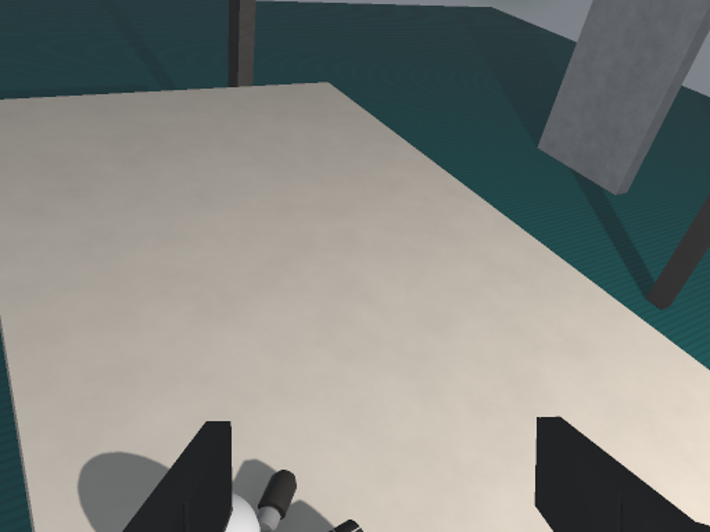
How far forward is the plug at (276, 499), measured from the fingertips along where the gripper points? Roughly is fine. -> 27 centimeters along the approach axis.
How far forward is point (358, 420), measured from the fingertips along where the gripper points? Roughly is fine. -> 37 centimeters along the approach axis.
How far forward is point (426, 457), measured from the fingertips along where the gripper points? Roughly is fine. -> 34 centimeters along the approach axis.
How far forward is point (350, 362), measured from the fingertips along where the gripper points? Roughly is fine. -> 43 centimeters along the approach axis.
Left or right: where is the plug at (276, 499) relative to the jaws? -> It's left for the plug at (276, 499).
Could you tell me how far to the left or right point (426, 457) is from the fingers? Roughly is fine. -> 7 centimeters right or so.
